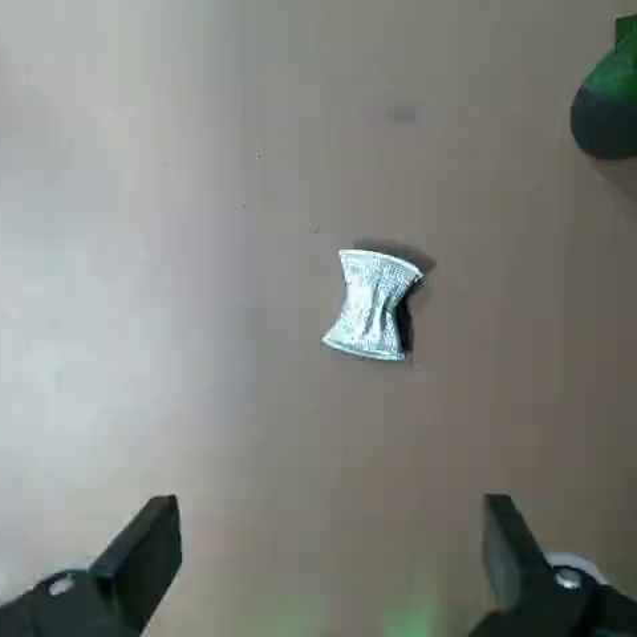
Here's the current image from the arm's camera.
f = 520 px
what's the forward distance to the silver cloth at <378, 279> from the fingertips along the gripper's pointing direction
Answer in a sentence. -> The forward offset of the silver cloth at <378, 279> from the gripper's fingertips along the gripper's pointing direction is 41 cm.
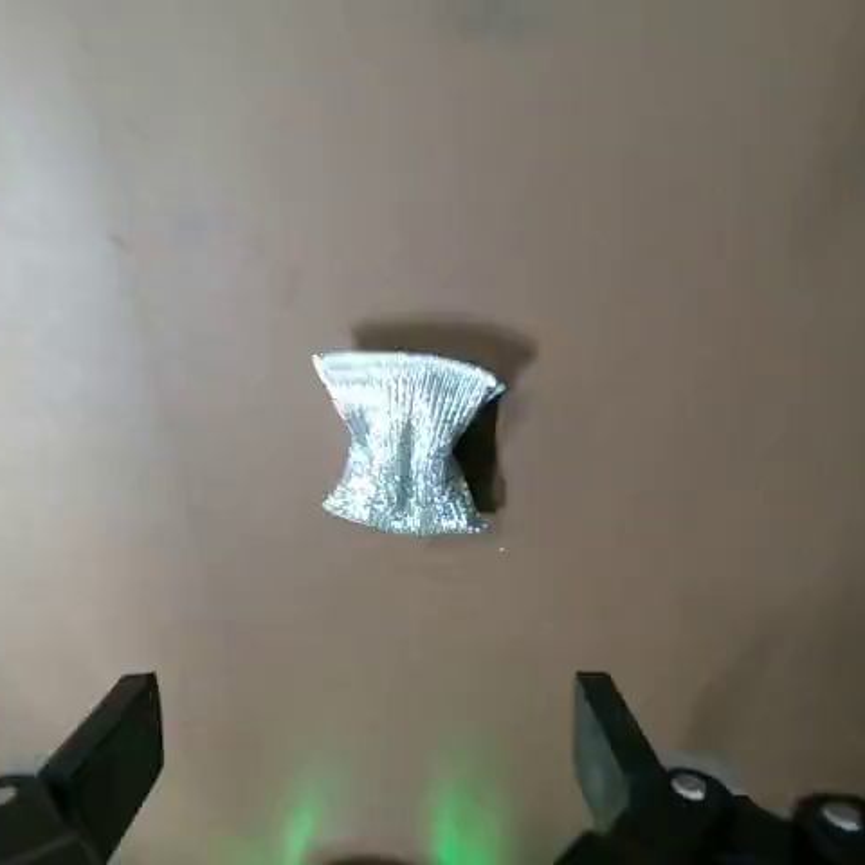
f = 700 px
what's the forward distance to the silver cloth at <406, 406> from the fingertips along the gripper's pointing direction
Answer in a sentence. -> The forward offset of the silver cloth at <406, 406> from the gripper's fingertips along the gripper's pointing direction is 19 cm.
